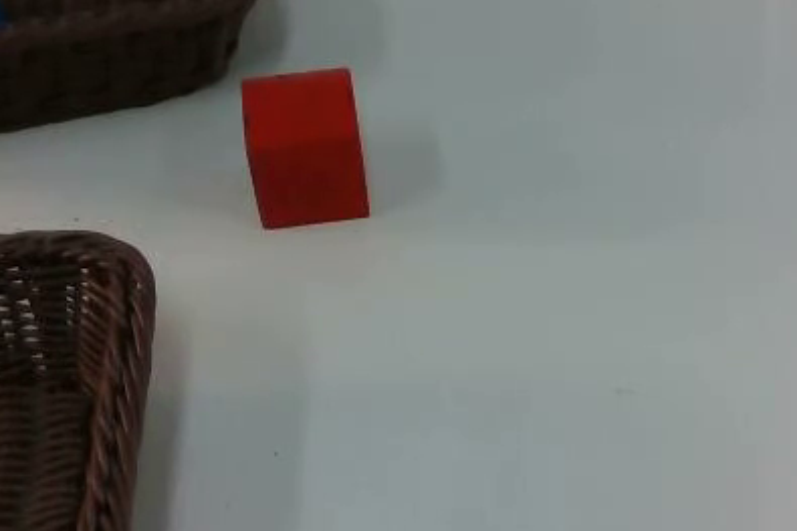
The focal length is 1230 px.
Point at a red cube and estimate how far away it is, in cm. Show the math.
Pixel: (299, 118)
Edges: (295, 75), (314, 223)
Size in pixels = √((314 - 295)² + (223 - 75)²) = 149 px
Real size ≈ 6.6 cm
Distance = focal length · real size / size in pixels = 1230 · 6.6 / 149 = 54.5 cm
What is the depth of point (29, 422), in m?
0.477
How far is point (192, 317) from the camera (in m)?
0.525
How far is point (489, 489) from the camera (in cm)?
46.1
